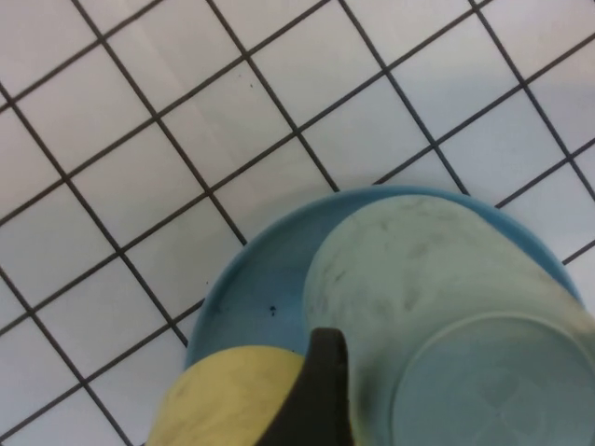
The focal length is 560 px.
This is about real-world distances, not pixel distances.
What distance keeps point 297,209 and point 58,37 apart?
137mm

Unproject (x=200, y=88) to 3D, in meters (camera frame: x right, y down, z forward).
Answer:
(-0.045, -0.063, 0.266)

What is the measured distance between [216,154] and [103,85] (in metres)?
0.061

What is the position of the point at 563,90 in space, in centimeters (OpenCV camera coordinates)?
(12.6, -6.3, 27.2)

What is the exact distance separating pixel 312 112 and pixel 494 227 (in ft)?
0.334

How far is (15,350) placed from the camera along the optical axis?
0.884 feet

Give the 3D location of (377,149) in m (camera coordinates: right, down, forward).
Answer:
(0.038, -0.035, 0.270)

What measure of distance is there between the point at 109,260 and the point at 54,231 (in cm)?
2.9

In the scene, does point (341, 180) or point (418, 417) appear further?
point (341, 180)

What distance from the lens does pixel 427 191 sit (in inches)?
10.51

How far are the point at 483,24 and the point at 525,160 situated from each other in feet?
0.221

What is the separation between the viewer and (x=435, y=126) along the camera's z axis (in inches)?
10.65

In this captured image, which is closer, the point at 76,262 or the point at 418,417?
the point at 418,417

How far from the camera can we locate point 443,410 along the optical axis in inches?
4.54

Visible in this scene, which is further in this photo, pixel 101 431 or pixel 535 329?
pixel 101 431

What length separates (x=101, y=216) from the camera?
26.8 centimetres

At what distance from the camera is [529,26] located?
270 millimetres

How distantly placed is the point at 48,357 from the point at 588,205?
0.268 meters

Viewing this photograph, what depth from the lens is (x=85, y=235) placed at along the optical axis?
10.54 inches

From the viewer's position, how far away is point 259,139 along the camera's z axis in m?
0.268

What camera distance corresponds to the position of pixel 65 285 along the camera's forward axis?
268mm
